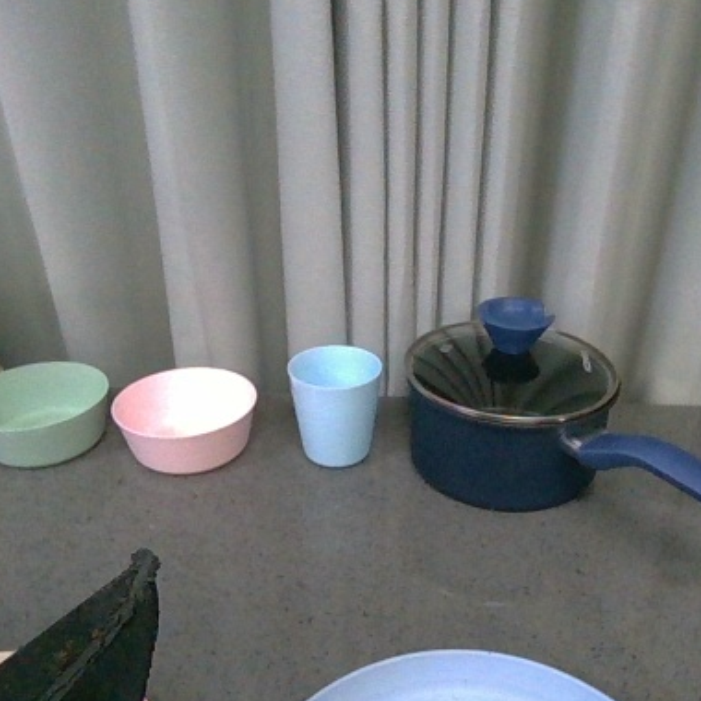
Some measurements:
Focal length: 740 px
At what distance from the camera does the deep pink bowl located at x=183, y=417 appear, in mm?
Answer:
651 mm
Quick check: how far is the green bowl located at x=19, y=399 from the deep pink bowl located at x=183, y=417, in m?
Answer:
0.149 m
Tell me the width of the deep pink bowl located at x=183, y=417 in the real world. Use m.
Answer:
0.110 m
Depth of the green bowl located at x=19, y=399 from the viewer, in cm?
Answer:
65.3 cm
